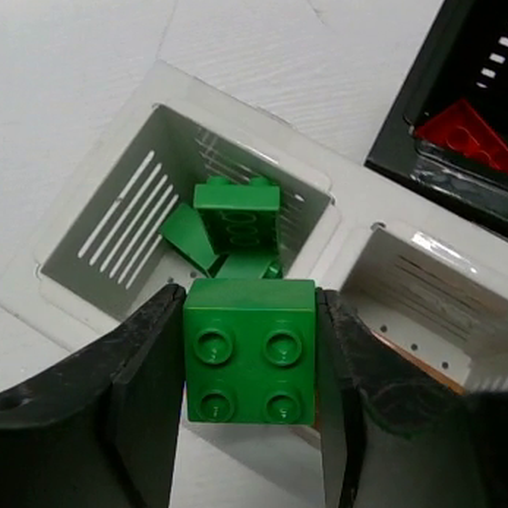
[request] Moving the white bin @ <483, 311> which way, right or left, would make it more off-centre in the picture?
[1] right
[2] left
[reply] [1]
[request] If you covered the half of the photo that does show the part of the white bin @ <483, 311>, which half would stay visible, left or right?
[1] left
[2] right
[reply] [1]
